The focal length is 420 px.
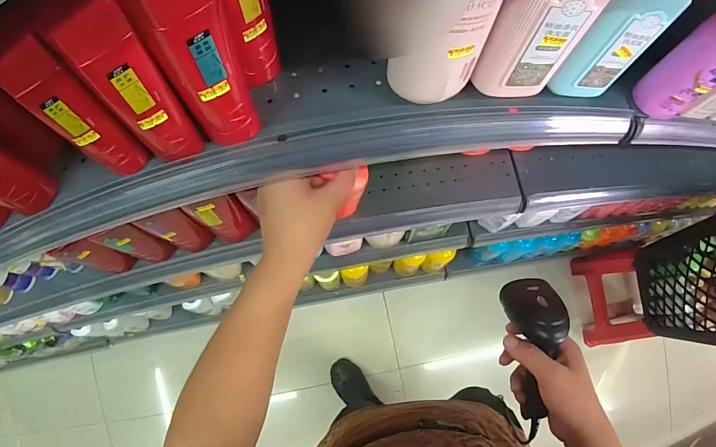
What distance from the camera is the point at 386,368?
134.3 cm

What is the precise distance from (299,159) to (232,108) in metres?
0.111

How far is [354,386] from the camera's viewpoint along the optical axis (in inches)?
51.19

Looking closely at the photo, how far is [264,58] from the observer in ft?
1.119

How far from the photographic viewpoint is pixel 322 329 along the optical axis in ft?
4.418

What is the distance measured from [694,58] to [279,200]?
0.443m

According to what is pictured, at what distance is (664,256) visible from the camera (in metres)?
0.891

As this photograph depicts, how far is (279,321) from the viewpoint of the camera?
39.3 centimetres

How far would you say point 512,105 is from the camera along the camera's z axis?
0.367 metres

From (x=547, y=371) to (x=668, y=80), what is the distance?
13.13 inches

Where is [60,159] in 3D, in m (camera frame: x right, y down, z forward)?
(-0.298, -0.084, 0.340)

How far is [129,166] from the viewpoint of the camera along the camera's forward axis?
33.1 centimetres

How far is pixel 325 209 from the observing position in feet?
1.411

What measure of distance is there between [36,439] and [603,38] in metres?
2.157

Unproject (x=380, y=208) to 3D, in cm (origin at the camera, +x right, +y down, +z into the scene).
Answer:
(3.7, -2.6, 70.6)

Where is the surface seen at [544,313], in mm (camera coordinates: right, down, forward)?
(190, 85, 384)

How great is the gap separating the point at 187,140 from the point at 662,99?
1.524 ft
